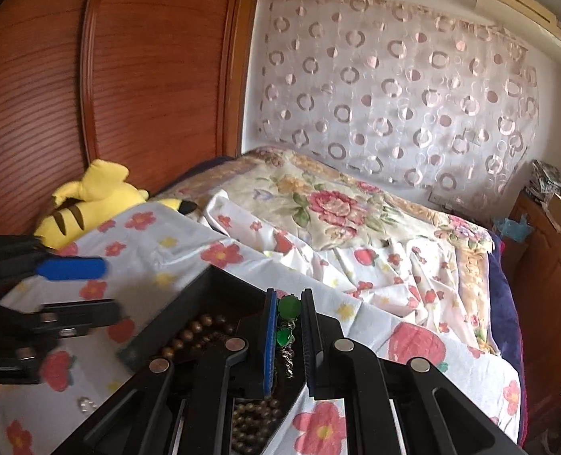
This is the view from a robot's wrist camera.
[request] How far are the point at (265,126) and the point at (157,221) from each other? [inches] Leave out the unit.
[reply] 76.8
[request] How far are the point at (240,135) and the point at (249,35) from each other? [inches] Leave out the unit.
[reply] 37.5
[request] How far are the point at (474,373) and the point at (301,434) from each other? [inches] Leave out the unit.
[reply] 8.4
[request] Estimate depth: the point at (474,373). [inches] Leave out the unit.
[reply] 7.2
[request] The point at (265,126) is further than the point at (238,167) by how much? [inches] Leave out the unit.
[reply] 37.9
